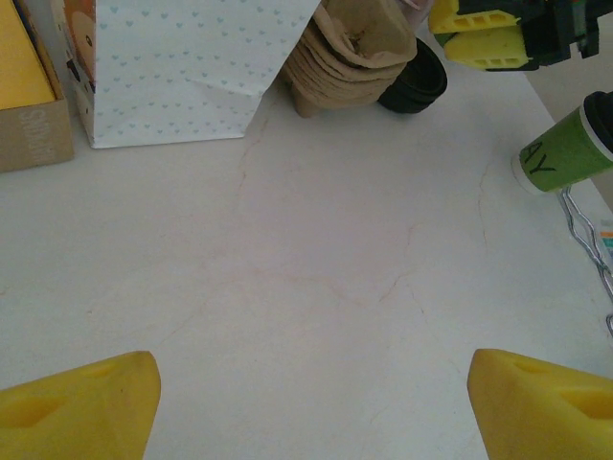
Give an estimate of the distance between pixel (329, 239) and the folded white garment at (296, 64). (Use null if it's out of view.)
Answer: null
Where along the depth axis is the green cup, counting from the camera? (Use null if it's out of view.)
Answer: 418mm
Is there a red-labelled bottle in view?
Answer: no
